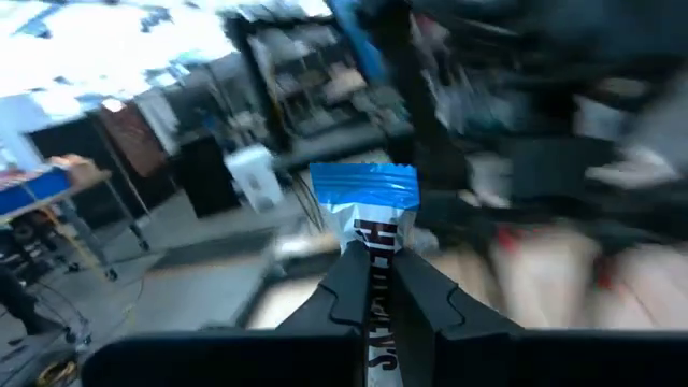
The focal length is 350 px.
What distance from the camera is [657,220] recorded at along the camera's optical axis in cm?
19.8

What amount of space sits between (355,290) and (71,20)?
5357 millimetres

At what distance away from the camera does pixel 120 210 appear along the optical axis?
159.23 inches

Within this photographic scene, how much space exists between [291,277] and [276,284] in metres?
0.033

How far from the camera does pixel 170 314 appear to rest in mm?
2578

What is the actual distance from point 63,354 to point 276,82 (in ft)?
9.222

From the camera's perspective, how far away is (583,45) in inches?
7.42

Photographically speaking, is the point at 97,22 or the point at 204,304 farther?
the point at 97,22

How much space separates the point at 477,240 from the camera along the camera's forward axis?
0.837 ft

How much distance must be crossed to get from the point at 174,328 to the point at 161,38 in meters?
3.583

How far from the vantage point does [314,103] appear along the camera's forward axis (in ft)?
3.495

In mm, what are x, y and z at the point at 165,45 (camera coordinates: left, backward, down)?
(2258, -4282, -1871)

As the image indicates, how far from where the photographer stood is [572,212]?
0.728ft

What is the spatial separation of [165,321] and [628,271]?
2.796 metres

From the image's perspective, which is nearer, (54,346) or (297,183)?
(297,183)

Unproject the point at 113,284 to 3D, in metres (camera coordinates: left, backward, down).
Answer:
(2.371, -3.500, 0.891)

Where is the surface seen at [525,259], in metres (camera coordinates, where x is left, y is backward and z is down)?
(-0.251, -0.489, 0.089)

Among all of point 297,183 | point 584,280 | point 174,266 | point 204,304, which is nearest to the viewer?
point 584,280

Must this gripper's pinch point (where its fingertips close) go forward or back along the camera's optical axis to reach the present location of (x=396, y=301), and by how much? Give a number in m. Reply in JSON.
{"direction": "back", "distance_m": 0.026}

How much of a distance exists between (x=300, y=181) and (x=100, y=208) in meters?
3.930

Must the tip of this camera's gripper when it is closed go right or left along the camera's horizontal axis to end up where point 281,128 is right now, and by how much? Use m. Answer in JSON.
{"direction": "left", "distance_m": 0.201}

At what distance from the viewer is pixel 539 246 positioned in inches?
19.72

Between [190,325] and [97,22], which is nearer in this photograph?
[190,325]

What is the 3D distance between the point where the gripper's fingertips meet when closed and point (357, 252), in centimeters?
1.7

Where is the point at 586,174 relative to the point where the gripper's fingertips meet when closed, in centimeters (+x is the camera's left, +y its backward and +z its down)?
(-12.9, -9.0, -3.2)

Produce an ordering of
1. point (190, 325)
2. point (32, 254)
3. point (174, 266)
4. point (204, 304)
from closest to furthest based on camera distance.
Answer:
point (190, 325) < point (204, 304) < point (174, 266) < point (32, 254)

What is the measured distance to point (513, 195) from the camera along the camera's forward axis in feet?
0.766
